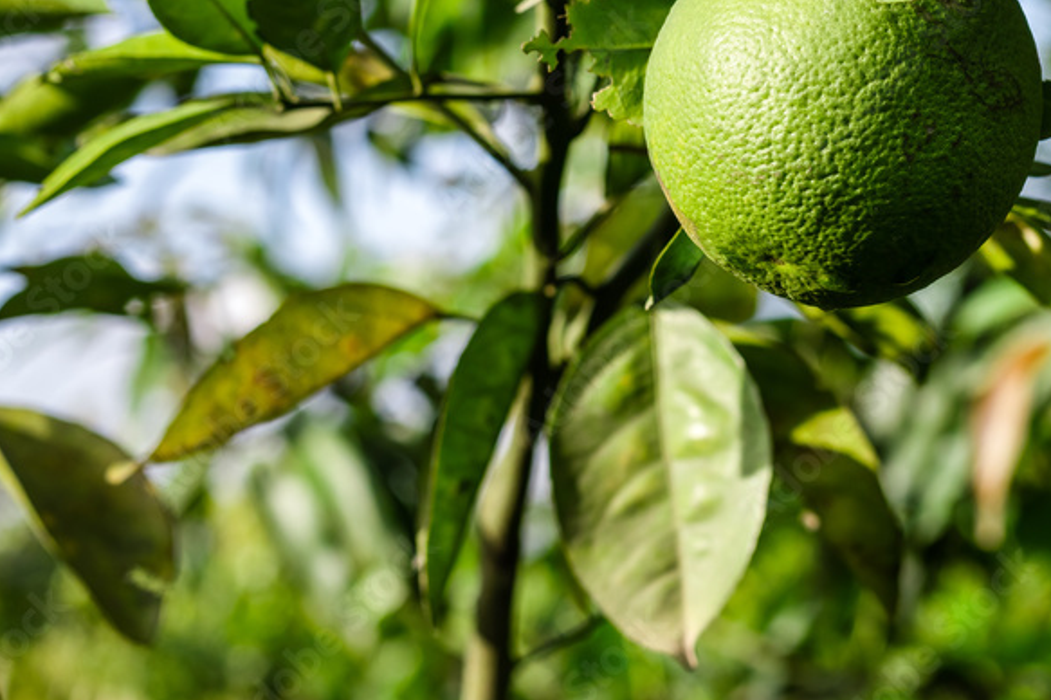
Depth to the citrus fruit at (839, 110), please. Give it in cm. 35.1 centimeters.
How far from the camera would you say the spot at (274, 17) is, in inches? 17.4 inches.
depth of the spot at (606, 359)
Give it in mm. 477 millimeters.
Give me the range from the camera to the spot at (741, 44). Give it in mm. 355 millimeters.
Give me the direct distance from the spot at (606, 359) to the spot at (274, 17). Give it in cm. 11.6 centimeters.
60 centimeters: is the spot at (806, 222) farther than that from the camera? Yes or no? No.
